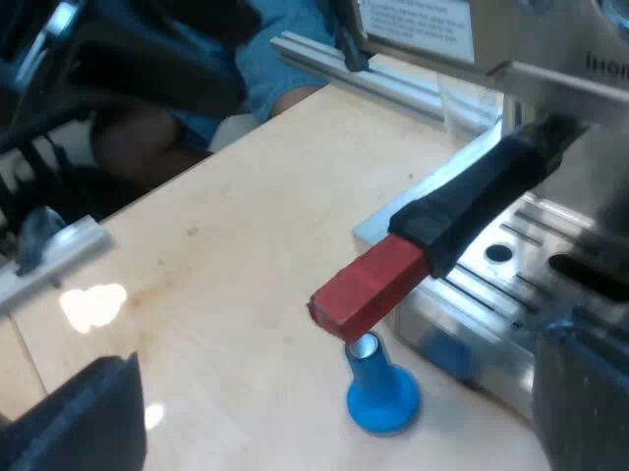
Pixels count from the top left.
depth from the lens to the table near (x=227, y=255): 56.7 cm.
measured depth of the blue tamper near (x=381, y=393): 38.6 cm.
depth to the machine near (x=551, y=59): 21.6 cm.
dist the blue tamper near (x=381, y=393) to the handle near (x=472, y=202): 17.8 cm.
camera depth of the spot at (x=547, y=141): 26.4 cm.
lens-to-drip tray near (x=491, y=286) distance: 39.2 cm.
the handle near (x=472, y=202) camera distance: 25.0 cm.
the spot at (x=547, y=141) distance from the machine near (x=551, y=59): 5.5 cm.
